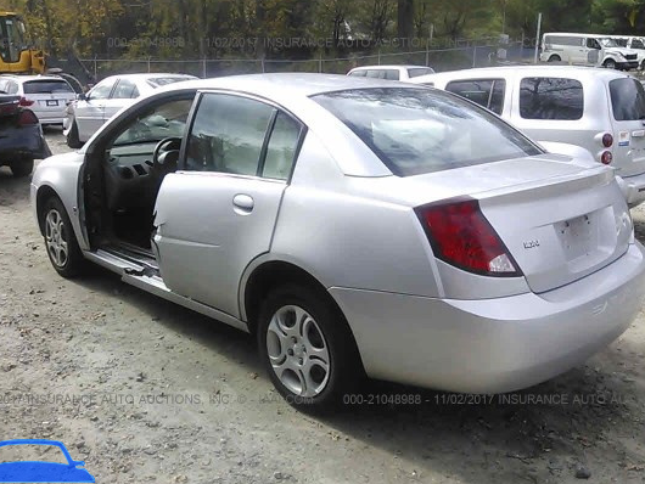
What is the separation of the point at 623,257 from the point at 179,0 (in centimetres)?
3845

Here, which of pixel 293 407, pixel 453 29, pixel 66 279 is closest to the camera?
pixel 293 407

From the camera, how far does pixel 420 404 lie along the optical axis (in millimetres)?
3769

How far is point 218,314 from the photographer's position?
13.5ft

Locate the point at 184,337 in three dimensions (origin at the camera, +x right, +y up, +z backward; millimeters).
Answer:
(-901, -624, -4677)

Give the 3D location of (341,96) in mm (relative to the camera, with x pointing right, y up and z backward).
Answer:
(103, 792, -3915)

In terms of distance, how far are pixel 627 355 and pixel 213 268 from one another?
2.57 m

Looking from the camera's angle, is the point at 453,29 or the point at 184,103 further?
the point at 453,29

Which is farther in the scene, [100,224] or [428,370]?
[100,224]

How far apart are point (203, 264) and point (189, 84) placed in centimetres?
120

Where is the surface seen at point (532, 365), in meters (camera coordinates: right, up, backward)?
(0.88, -0.52, -2.99)

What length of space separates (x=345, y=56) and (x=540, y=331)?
39851mm

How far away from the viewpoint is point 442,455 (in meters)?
3.27

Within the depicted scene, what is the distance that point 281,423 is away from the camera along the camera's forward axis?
357 cm

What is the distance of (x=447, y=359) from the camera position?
2992 mm

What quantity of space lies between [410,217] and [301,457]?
4.02 feet

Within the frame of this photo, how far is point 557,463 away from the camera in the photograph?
3175 millimetres

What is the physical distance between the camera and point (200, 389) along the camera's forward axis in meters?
3.96

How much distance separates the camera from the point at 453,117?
4096 millimetres

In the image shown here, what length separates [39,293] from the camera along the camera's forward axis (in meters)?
5.55

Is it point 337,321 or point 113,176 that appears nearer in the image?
point 337,321

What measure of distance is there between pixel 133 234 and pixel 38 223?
1074 millimetres

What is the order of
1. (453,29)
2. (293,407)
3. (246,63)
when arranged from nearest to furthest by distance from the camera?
(293,407)
(246,63)
(453,29)
